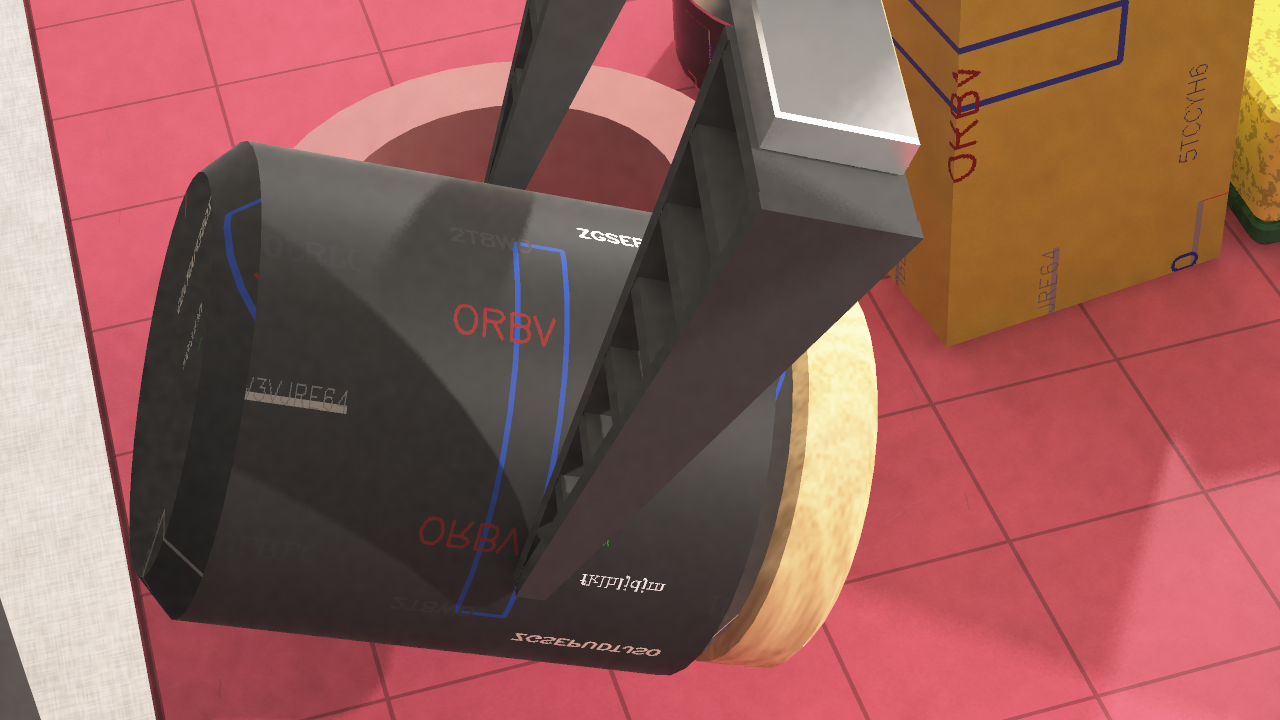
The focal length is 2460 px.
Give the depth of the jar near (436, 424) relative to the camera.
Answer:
367 mm
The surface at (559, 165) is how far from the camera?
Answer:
567 mm
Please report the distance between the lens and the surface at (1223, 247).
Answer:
581 mm
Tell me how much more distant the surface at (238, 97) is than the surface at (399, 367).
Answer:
282 mm
